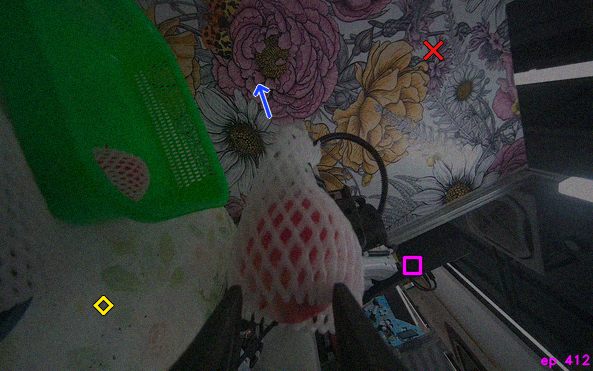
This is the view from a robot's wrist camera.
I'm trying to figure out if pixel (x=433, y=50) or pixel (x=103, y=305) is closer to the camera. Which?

pixel (x=103, y=305)

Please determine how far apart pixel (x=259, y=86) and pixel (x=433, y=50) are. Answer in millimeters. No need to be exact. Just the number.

506

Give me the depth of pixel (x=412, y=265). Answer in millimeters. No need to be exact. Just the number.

807

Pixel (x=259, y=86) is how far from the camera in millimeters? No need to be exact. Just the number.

591

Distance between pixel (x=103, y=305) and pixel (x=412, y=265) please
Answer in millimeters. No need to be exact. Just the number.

913

